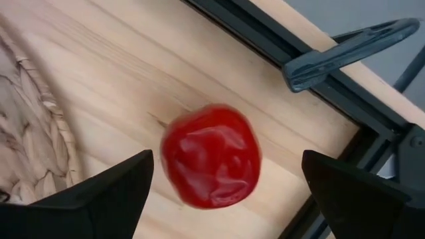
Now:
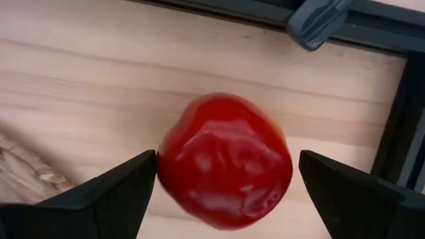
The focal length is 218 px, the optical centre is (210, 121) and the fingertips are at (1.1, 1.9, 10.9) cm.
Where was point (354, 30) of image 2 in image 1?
[328, 90]
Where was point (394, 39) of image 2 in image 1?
[353, 109]
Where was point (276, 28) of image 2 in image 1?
[274, 64]
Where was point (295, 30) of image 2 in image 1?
[287, 72]
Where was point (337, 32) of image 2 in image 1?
[315, 86]
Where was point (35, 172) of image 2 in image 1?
[41, 97]
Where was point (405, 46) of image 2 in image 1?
[360, 118]
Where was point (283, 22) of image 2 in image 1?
[281, 63]
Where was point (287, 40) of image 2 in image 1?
[279, 77]
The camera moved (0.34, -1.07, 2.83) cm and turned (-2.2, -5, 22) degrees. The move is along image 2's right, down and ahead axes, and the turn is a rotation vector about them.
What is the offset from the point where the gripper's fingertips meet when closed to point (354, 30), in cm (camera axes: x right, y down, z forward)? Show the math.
Match in image 1: (328, 90)
Lens distortion: small
Without the rotation = (328, 90) rotated by (2.2, 5, -22) degrees = (331, 31)
Parallax in x = 331 - 354 = -23 px
Pixels from centre = 331 - 210 = 121 px
Depth = (focal length * move right - pixels from centre * move ahead) / parallax = (218 * 0.34 - 121 * 2.83) / (-23) = (74.12 - 342.43) / (-23) = -268.31 / (-23) = 11.7 cm
Right of the camera ≈ 7.9 cm
Down from the camera ≈ -4.9 cm
From the fingertips = (right, down, depth) - fingertips = (7.9, -4.9, 11.7) - (1.1, 1.9, 10.9) = (6.8, -6.8, 0.8) cm
Between the fingers? no
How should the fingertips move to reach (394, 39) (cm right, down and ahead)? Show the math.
Match in image 1: (353, 109)
Lens distortion: small
Without the rotation = (353, 109) rotated by (2.2, 5, -22) degrees = (365, 39)
Parallax in x = 365 - 394 = -29 px
Pixels from centre = 365 - 210 = 155 px
Depth = (focal length * move right - pixels from centre * move ahead) / parallax = (218 * 0.34 - 155 * 2.83) / (-29) = (74.12 - 438.65) / (-29) = -364.53 / (-29) = 12.6 cm
Right of the camera ≈ 10.8 cm
Down from the camera ≈ -4.8 cm
From the fingertips = (right, down, depth) - fingertips = (10.8, -4.8, 12.6) - (1.1, 1.9, 10.9) = (9.7, -6.7, 1.7) cm
Between the fingers? no
